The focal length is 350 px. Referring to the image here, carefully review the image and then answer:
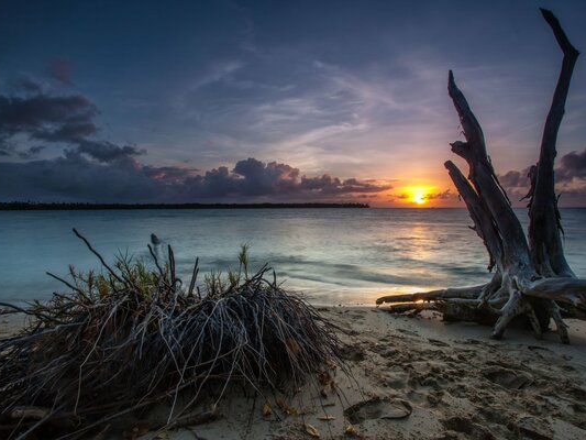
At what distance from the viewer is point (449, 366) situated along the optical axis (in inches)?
122

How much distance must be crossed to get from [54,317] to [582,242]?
26781 mm

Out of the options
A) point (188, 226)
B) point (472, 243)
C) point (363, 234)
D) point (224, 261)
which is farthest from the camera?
point (188, 226)

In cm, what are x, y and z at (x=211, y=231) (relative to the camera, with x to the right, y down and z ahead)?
(-770, 113, 3326)

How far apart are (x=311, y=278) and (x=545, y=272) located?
6.62 m

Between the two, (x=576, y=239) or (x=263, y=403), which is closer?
(x=263, y=403)

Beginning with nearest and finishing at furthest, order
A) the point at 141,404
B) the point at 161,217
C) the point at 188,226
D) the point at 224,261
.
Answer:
the point at 141,404 → the point at 224,261 → the point at 188,226 → the point at 161,217

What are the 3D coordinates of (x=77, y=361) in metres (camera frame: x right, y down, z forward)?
(-1.33, 0.88, 2.19)

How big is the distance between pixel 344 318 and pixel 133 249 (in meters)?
17.6

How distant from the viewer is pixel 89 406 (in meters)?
2.09

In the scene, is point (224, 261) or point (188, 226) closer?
point (224, 261)

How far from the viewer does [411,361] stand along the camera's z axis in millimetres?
3219

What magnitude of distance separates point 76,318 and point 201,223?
151 ft

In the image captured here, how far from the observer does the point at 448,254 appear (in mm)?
16008

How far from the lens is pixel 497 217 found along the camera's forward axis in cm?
510

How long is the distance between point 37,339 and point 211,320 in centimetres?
115

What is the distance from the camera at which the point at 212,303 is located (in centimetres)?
270

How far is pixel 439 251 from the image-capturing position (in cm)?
1733

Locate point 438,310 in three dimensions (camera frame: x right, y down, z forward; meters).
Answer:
(2.05, 1.28, 4.84)

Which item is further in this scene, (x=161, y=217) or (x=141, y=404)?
(x=161, y=217)

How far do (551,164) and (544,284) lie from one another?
198cm

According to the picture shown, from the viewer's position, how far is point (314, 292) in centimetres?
832

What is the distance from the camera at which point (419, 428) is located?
2206mm
